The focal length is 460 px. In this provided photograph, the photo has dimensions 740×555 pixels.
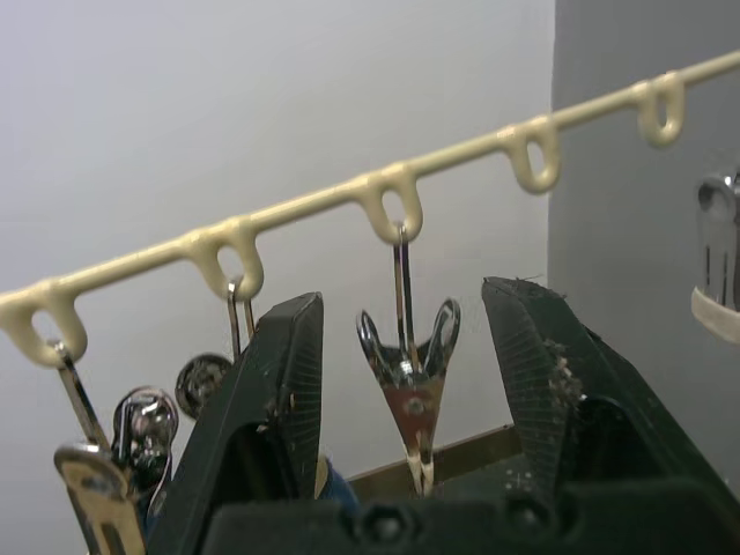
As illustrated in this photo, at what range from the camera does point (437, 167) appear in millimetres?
141

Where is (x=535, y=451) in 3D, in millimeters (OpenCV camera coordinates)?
(27, 30, 76)

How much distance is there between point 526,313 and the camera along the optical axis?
0.080m

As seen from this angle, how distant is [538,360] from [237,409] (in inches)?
1.88

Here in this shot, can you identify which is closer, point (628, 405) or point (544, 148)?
point (628, 405)

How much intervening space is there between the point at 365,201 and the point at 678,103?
0.115m

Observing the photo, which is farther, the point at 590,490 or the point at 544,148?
the point at 544,148

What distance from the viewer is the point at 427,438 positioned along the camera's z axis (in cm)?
12.8

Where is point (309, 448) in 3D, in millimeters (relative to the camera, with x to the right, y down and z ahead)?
(-11, 30, 76)

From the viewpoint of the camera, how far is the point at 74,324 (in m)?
0.127

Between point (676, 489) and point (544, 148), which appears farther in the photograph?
point (544, 148)

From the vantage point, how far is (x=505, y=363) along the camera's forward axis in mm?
95

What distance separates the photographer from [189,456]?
0.208ft

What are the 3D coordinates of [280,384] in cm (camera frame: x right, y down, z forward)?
(-1.4, 1.7, 6.9)

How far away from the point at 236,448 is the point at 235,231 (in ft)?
0.252

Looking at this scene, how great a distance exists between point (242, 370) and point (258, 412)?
0.010 meters

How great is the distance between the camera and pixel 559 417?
6.7 centimetres

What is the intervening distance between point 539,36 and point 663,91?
2.223ft

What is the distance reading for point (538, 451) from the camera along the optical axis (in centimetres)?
7.5

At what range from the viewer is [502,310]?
0.319 feet

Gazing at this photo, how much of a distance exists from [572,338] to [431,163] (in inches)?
3.21
